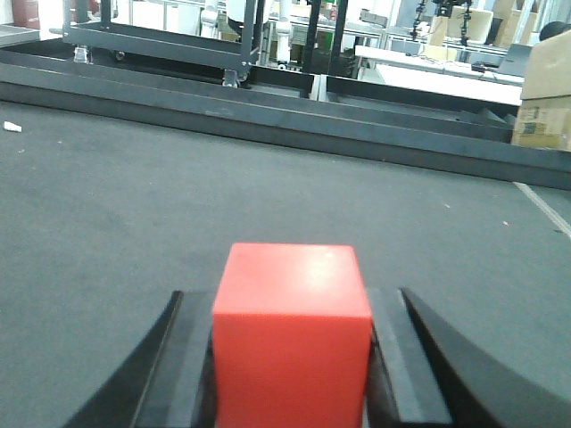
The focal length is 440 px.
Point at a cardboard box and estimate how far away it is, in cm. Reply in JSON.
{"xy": [546, 102], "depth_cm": 99.3}
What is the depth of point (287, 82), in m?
1.860
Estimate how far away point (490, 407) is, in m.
0.065
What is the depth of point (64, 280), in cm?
47.9
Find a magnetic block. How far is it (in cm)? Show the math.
Position in the image: (293, 330)
Endpoints: (212, 335), (371, 335)
Size in the image = 371 - 212 = 159 px
Real size: about 3.3 cm
Depth = focal length * real size / size in the image = 440 * 3.3 / 159 = 9.1 cm
